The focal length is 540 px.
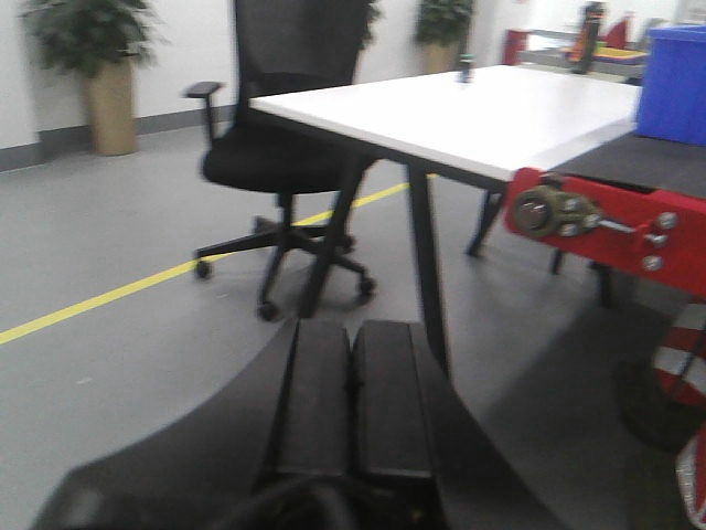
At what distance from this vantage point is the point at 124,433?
1.274 m

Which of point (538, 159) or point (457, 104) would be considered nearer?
point (538, 159)

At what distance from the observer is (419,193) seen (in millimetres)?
1077

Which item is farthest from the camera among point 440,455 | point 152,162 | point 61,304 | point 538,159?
point 152,162

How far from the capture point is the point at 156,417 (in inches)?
51.97

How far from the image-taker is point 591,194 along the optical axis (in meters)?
0.702

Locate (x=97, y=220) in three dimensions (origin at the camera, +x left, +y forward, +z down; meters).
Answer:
(1.065, 2.385, -0.078)

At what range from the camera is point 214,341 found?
1.610 meters

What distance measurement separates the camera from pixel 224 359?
153.6cm

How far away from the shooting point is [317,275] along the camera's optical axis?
4.452ft

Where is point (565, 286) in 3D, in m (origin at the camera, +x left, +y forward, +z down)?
(-0.825, 2.026, 0.179)

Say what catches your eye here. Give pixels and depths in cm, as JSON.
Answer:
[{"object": "white tabletop", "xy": [474, 110], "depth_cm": 123.5}]

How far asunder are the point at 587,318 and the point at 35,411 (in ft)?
5.412

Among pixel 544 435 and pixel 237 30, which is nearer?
pixel 544 435

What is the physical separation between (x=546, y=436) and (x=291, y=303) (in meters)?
0.862

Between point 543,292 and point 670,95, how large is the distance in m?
1.163

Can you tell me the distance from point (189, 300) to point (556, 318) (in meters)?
1.222

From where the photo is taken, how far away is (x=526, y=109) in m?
1.256
